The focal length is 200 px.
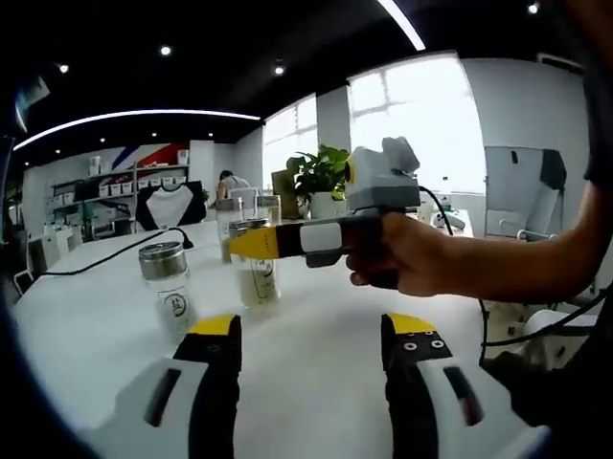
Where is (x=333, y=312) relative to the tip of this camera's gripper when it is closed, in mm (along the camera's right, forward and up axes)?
(24, 75, -38)

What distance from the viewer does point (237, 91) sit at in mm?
2865

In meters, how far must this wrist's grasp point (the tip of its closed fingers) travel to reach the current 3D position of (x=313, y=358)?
0.05

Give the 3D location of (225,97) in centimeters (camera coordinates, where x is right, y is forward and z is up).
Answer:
(-169.0, 299.1, 254.0)

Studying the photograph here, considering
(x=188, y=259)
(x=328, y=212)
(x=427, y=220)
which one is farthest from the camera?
(x=328, y=212)

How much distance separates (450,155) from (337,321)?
7.513 ft

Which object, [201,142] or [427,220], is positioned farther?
[201,142]

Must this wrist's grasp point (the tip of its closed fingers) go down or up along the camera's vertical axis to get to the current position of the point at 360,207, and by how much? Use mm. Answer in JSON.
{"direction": "up", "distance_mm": 70}

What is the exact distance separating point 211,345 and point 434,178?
2.37 m

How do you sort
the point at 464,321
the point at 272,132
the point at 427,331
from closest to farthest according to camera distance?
the point at 427,331
the point at 464,321
the point at 272,132

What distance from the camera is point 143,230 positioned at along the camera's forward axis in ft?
2.72

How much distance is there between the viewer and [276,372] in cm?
11.7

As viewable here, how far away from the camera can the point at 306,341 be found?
0.502 feet

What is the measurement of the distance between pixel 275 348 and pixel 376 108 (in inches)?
110.44

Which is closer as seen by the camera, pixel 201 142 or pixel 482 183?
pixel 482 183

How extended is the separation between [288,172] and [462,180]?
1856mm

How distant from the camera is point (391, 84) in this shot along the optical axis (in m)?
1.97

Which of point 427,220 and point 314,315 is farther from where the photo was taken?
point 427,220

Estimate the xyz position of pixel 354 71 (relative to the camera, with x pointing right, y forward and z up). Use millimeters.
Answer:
(596, 2196, 2273)

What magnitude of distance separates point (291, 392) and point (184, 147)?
18.232 feet

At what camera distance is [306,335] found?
162mm

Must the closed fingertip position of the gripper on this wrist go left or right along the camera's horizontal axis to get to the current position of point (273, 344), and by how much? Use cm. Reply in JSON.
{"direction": "left", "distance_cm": 3.1}

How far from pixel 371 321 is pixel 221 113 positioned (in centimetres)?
409.1

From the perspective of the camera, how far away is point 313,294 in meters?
0.24

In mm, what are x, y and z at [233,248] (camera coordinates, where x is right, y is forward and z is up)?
(-69, 163, -17)

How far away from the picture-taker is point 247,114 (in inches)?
134.34

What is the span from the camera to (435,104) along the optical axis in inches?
65.39
